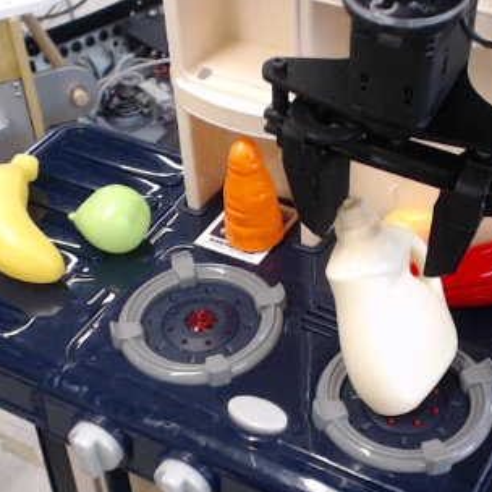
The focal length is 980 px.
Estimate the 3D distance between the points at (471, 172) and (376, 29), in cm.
6.6
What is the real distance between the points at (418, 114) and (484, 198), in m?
0.037
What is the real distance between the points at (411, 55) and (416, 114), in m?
0.022
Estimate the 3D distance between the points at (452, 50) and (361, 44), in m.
0.033
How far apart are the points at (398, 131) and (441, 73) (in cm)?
2.4
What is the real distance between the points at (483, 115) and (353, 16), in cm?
6.2
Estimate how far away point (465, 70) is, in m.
0.356
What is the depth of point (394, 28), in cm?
29.9
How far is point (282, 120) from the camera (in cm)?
36.8
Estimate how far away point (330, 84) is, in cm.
35.2
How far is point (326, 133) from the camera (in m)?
0.363
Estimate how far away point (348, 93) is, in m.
0.349
